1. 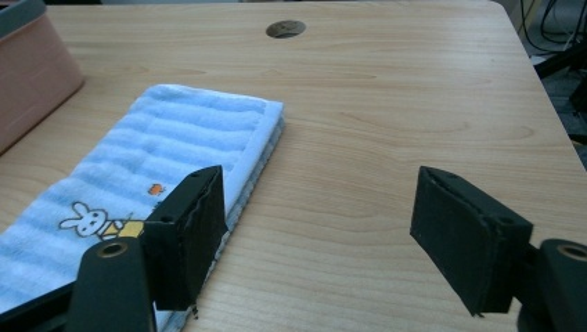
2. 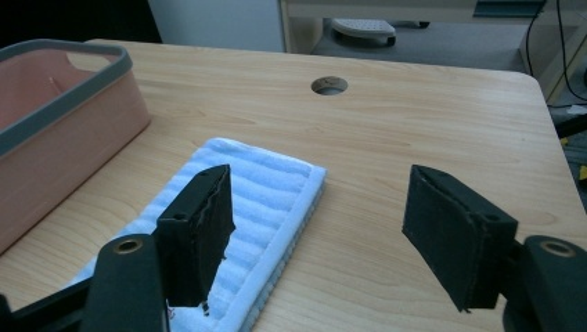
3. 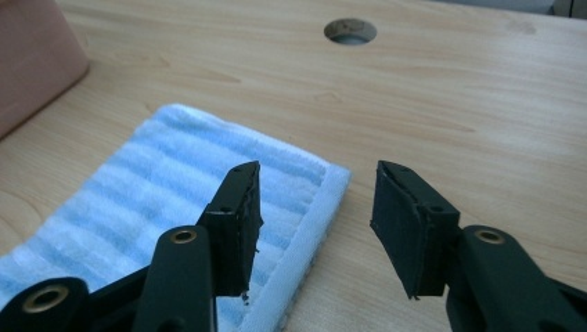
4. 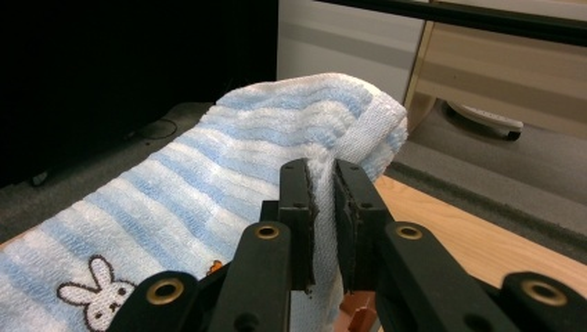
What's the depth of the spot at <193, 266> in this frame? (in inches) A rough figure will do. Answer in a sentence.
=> Along the camera's viewing axis, the spot at <193, 266> is 4 inches out.
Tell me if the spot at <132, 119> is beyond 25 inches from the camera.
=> yes
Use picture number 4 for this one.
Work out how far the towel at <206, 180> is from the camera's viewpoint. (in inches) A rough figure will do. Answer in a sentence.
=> From the lens, the towel at <206, 180> is about 6 inches away.
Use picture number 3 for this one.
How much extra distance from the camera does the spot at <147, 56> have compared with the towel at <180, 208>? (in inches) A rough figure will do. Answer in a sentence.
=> The distance from the camera to the spot at <147, 56> exceeds that to the towel at <180, 208> by 5 inches.
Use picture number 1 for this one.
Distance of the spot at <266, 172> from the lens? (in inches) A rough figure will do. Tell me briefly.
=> The scene depth at the spot at <266, 172> is 8 inches.
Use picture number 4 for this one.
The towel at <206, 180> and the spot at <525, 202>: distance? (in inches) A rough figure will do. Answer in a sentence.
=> Going straight from the towel at <206, 180> to the spot at <525, 202> covers 57 inches.
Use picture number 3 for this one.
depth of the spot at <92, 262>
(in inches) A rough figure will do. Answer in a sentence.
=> The camera's distance to the spot at <92, 262> comes out to 5 inches.
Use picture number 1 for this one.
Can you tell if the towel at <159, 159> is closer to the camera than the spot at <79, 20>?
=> yes
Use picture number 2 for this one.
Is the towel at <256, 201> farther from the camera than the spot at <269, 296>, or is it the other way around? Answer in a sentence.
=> Between the towel at <256, 201> and the spot at <269, 296>, the greater distance from the camera belongs to the towel at <256, 201>.
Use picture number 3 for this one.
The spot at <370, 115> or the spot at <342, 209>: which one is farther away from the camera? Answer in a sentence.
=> From the camera's viewpoint, the farther of the spot at <370, 115> and the spot at <342, 209> is the spot at <370, 115>.
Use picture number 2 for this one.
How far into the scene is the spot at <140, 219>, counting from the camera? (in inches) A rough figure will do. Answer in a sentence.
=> Judging by eye, the spot at <140, 219> is 9 inches from the camera.
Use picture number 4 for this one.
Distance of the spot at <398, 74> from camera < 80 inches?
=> yes
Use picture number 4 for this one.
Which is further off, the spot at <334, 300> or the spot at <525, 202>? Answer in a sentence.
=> Of the spot at <334, 300> and the spot at <525, 202>, the one with the larger depth is the spot at <525, 202>.
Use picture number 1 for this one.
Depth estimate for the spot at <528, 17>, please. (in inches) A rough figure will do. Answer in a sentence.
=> The spot at <528, 17> has a depth from the camera of 44 inches.
